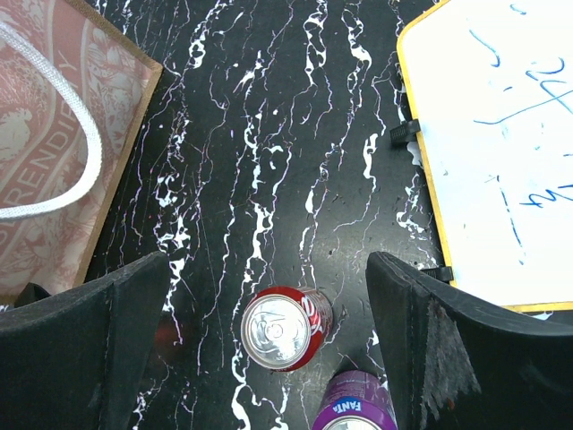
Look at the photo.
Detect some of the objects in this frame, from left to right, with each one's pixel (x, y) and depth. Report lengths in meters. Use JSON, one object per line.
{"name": "red soda can", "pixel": [282, 328], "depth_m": 0.260}
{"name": "purple can", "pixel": [353, 399], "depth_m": 0.256}
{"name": "whiteboard with yellow frame", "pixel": [489, 83], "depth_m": 0.308}

